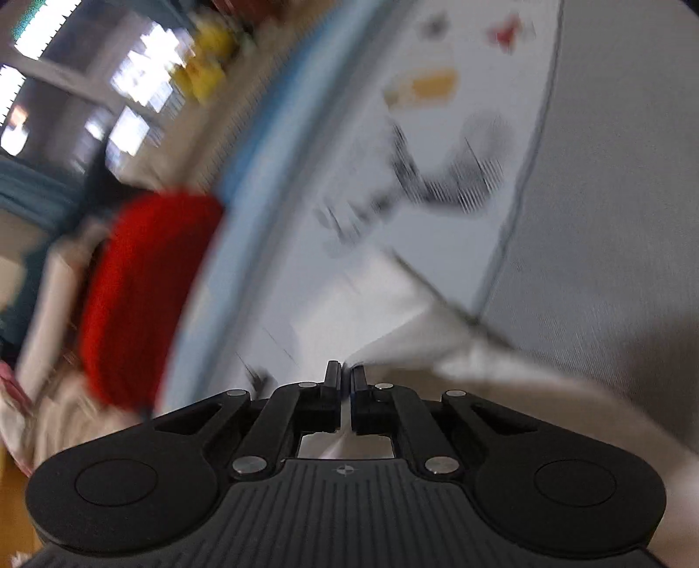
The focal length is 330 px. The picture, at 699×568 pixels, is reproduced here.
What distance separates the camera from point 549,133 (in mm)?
210

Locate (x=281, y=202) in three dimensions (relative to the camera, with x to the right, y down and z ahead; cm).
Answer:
(-11.3, -15.8, 54.4)

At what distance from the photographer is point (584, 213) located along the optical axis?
0.177m

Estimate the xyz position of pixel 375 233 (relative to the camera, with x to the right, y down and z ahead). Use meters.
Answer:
(0.030, -0.064, 0.337)

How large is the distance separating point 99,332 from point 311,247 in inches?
21.50

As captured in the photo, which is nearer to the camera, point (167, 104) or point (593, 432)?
point (593, 432)

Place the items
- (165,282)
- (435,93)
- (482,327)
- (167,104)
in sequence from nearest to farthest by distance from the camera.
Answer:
(482,327) → (435,93) → (165,282) → (167,104)

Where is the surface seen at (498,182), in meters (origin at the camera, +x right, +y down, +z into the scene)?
(0.126, -0.092, 0.239)

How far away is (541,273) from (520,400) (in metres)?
0.086

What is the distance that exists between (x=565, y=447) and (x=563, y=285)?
0.522 ft

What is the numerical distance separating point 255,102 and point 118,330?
937 millimetres

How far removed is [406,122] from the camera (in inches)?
14.18

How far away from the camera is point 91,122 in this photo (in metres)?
1.309

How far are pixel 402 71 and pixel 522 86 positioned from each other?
0.757 ft

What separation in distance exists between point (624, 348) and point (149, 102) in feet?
7.342

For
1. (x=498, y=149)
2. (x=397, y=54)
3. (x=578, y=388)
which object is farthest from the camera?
(x=397, y=54)

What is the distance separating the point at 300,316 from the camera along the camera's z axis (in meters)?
0.390

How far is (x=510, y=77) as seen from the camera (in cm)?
25.4

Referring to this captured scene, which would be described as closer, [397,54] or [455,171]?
[455,171]

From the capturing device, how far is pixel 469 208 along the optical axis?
256mm

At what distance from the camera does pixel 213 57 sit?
96.1cm

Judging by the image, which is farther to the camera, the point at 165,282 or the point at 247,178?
the point at 247,178

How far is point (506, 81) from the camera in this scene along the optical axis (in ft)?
0.846
